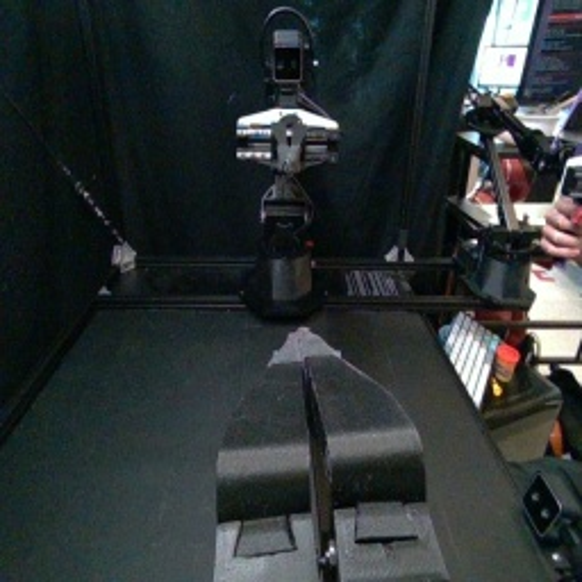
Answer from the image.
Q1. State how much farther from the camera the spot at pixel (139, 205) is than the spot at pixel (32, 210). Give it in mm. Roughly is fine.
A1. 349 millimetres.

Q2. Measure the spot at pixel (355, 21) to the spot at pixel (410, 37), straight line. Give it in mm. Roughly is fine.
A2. approx 138 millimetres

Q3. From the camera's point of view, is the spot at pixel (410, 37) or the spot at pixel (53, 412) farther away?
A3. It's the spot at pixel (410, 37).

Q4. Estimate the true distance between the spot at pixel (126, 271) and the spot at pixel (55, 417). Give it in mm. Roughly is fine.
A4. Close to 439 millimetres.

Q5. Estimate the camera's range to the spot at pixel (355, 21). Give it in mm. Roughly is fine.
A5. Around 873 millimetres.

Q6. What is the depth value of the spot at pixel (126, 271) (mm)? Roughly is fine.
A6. 970 millimetres or so.

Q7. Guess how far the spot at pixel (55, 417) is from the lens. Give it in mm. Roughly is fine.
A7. 584 millimetres.

